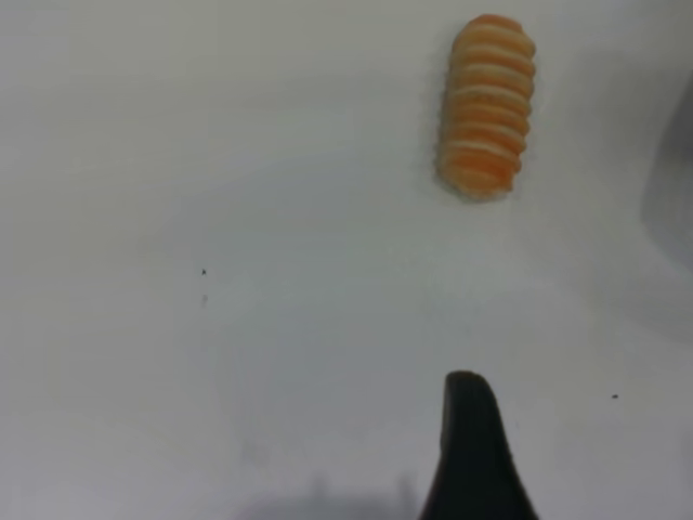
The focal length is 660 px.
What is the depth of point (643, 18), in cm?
54.4
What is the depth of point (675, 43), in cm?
53.7
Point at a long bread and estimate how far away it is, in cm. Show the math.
Position in the image: (487, 105)
Opposite edges: (442, 101), (529, 113)
Span in the image = sqrt((529 - 442)**2 + (113 - 101)**2) = 88 px
Actual span ~ 6.4 cm
Depth = focal length * actual span / span in the image = 660 * 6.4 / 88 = 48.0 cm
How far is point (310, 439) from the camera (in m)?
0.44
